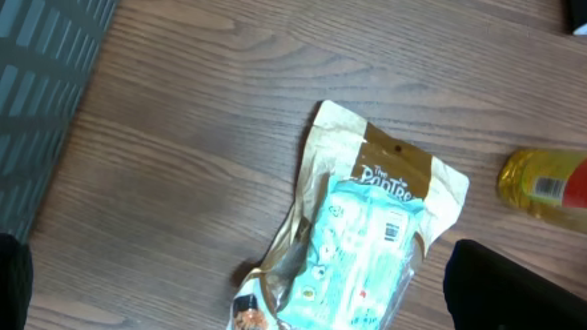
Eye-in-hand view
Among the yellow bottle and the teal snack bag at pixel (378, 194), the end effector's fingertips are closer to the teal snack bag.
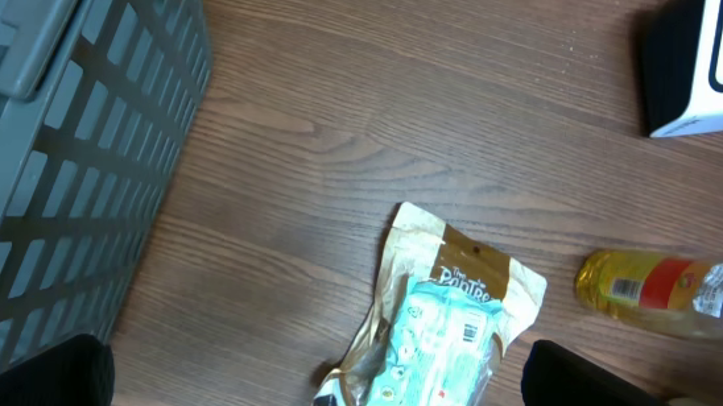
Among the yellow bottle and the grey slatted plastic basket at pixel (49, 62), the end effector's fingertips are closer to the grey slatted plastic basket.
